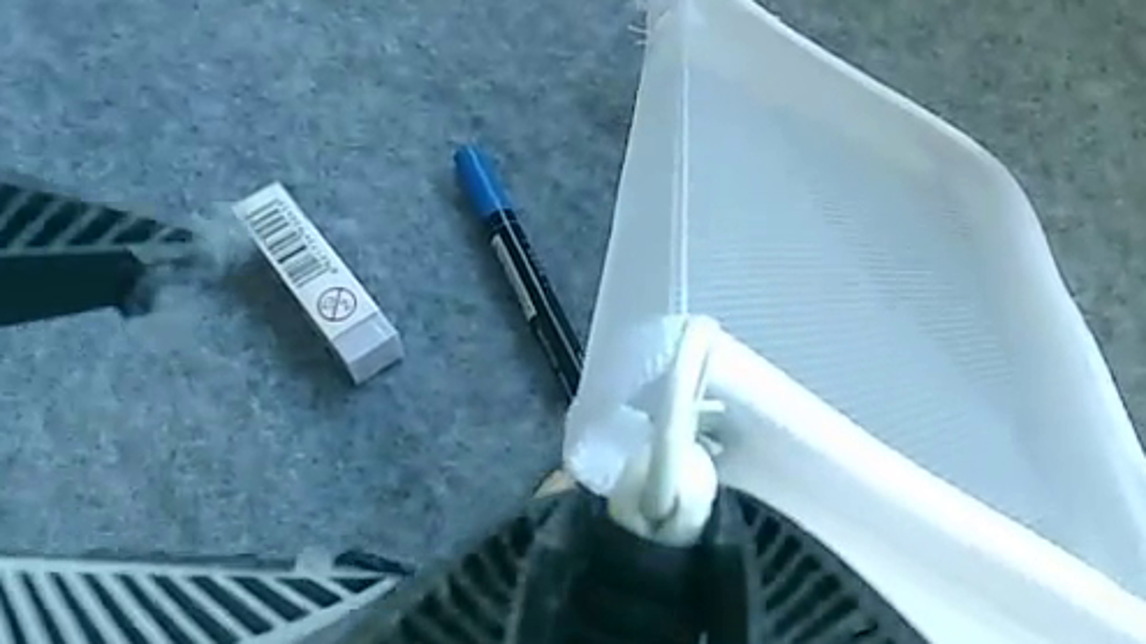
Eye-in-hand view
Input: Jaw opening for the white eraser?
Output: 0.016 m.
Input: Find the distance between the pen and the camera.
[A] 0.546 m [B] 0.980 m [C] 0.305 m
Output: [C] 0.305 m
